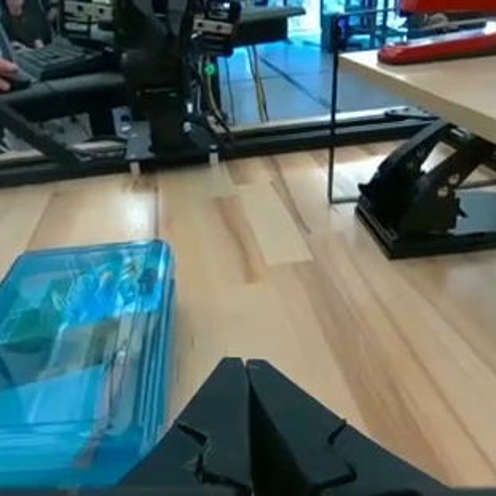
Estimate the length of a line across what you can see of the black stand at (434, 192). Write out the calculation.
Physical span ≈ 11.3 cm
Edges: (405, 144), (470, 250)
Span in the image = √((470 − 405)² + (250 − 144)²) = 124 px
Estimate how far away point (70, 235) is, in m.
0.547
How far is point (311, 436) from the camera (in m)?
0.071
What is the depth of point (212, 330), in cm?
37.5
